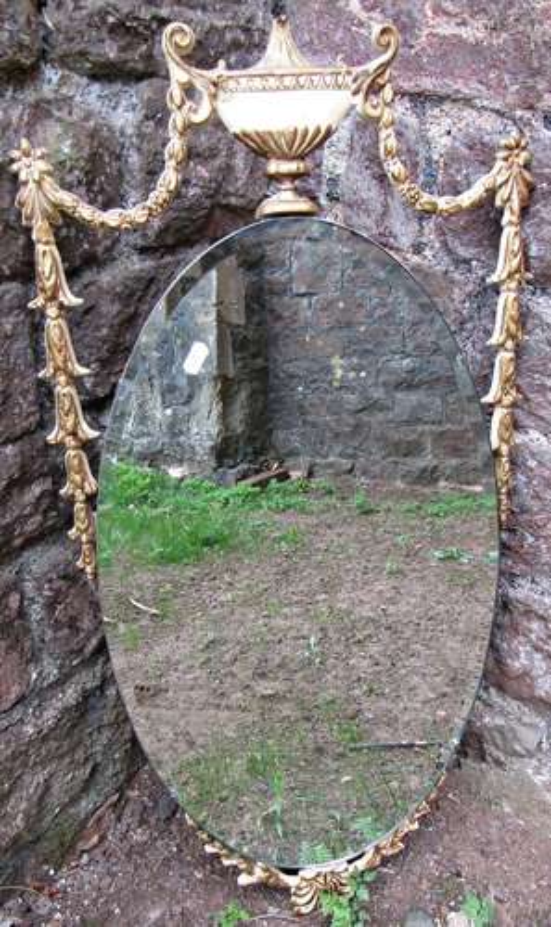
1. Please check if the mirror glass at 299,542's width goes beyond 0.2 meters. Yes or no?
yes
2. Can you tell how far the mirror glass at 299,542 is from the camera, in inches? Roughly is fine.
54 inches
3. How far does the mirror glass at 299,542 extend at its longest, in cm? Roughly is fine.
67 centimeters
